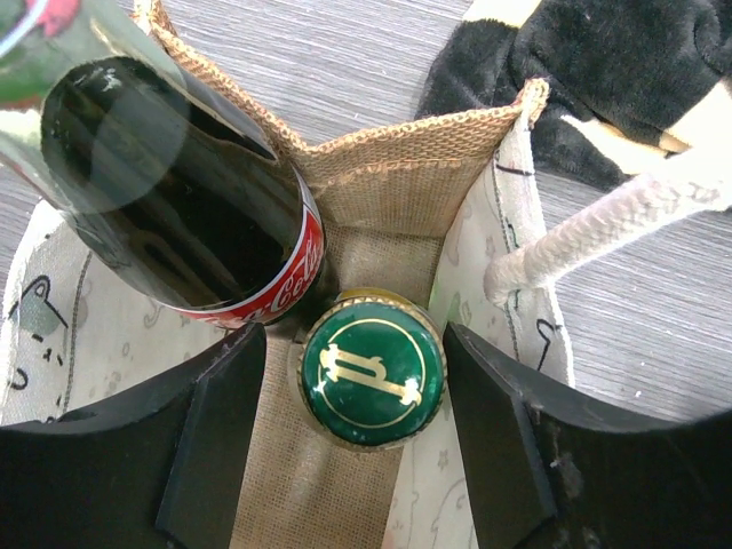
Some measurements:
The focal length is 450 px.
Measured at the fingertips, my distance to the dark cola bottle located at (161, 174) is 8.8cm.
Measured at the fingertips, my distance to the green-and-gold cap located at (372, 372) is 7.4cm.
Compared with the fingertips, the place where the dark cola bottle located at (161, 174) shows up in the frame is higher.
